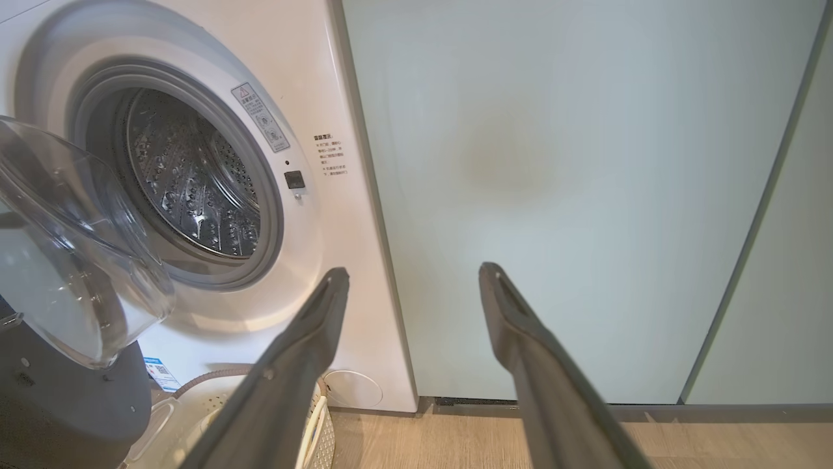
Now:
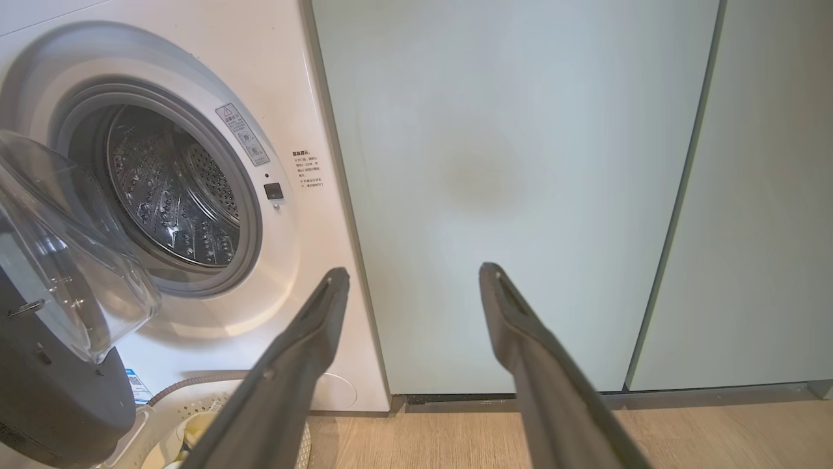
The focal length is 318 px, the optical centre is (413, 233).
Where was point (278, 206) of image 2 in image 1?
[300, 196]
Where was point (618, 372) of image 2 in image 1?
[675, 383]
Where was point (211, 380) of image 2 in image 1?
[234, 373]
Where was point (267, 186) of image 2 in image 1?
[287, 174]
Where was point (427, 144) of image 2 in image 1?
[465, 124]
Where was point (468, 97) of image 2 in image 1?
[516, 67]
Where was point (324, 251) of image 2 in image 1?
[348, 244]
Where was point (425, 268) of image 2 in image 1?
[459, 265]
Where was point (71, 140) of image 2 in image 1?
[89, 127]
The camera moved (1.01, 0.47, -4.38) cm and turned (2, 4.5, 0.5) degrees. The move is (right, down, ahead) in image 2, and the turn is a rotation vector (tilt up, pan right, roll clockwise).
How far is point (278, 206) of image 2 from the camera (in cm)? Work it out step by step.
In image 1: (300, 196)
Lens distortion: small
Without the rotation = (300, 196) rotated by (-2, -4.5, -0.5) degrees = (271, 207)
Parallax in x = 271 - 278 = -7 px, too small to triangulate
Depth by eye ≈ 43.8 cm
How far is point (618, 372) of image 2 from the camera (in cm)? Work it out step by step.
In image 1: (675, 383)
Lens distortion: too large to triangulate
Depth by eye ≈ 52.1 cm
